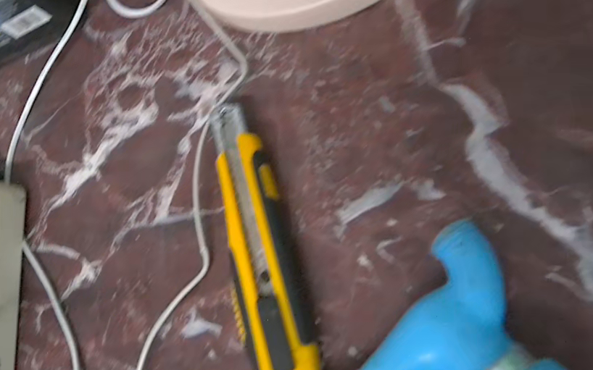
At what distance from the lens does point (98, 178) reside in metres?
0.333

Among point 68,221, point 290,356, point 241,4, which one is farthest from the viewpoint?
point 68,221

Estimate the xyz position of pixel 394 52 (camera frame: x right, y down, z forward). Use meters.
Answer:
(0.049, -0.068, 0.280)

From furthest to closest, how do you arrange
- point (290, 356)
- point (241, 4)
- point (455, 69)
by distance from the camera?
point (241, 4), point (455, 69), point (290, 356)

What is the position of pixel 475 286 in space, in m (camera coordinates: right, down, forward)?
(0.067, 0.036, 0.226)

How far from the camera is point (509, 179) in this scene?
0.251m

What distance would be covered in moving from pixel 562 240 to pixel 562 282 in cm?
1.6

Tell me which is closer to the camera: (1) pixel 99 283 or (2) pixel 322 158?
(2) pixel 322 158

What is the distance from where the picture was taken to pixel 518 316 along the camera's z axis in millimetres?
239

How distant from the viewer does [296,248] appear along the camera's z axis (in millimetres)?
275

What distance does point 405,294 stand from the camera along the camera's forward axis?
25.4cm

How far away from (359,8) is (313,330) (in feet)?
0.542

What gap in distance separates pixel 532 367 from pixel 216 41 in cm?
23.1

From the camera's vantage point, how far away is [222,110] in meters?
0.297

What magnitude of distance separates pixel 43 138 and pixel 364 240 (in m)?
0.262

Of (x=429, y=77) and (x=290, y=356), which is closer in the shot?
(x=290, y=356)

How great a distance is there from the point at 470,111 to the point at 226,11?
14.7cm

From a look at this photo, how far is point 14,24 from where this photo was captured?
0.343 metres

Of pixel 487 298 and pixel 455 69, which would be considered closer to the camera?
pixel 487 298

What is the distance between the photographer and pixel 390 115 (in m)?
0.274

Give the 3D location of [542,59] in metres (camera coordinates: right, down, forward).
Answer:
(0.108, -0.056, 0.257)

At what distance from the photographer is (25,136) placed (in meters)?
0.372

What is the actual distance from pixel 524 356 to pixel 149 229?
0.200m
